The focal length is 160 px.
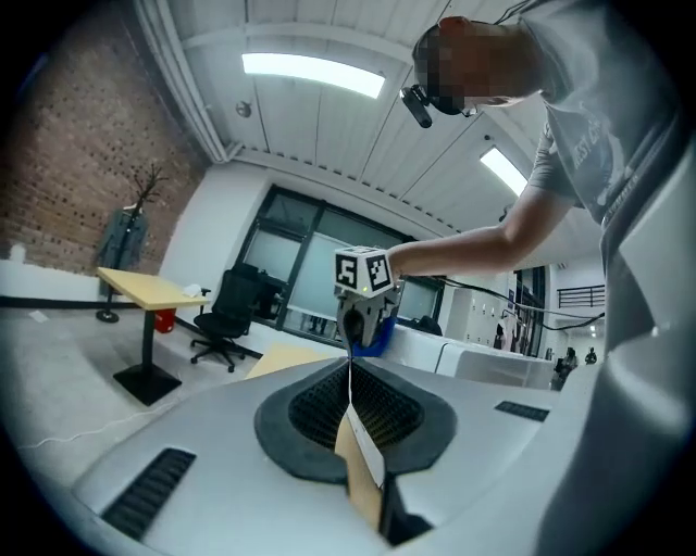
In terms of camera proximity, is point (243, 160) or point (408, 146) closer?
point (408, 146)

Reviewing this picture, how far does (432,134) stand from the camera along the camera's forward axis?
4.301 ft

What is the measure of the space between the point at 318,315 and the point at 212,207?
7.752 feet

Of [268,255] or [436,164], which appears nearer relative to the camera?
[436,164]

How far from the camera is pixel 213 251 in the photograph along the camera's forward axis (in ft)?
6.327

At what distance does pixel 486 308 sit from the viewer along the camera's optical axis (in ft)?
7.497

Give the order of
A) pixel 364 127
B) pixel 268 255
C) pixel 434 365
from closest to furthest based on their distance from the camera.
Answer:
pixel 434 365
pixel 364 127
pixel 268 255

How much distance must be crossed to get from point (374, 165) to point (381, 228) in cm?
116.5

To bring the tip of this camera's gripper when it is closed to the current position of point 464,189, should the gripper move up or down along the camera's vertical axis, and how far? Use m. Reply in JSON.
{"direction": "up", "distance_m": 1.251}

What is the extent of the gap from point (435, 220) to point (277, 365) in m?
3.127

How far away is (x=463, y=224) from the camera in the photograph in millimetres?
2522

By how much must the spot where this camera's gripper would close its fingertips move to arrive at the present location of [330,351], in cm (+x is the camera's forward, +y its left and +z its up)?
(211.9, 29.0, -102.8)

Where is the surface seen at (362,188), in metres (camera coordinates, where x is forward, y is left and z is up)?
(2.466, -0.209, 1.424)

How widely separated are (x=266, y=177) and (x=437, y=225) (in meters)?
3.029

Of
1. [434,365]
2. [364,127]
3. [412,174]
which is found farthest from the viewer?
[412,174]

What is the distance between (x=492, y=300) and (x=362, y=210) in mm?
2766

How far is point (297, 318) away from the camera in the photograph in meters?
2.481

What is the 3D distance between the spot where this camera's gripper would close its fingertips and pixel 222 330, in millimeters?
1807

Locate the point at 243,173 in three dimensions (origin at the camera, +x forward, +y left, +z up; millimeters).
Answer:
(2144, 1737, 1686)

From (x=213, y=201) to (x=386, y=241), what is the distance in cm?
301.4

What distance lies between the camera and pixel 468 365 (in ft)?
0.535

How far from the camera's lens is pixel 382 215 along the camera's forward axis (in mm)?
2667

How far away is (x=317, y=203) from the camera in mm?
2703

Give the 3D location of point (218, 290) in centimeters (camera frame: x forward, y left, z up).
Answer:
(190.0, 180.5, -19.6)

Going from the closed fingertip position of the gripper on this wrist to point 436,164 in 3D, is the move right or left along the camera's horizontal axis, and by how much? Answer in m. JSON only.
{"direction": "right", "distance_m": 1.068}

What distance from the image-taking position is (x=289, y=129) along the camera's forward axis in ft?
5.519

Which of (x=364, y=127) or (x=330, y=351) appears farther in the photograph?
(x=330, y=351)
